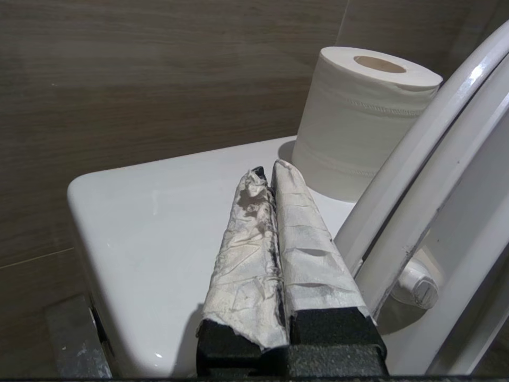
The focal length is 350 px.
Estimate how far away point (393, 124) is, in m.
0.262
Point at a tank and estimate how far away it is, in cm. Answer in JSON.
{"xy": [150, 222], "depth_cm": 23.8}
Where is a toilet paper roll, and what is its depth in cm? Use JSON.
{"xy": [357, 117], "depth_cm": 26.2}
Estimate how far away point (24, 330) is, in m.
0.443
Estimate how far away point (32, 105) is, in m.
0.311
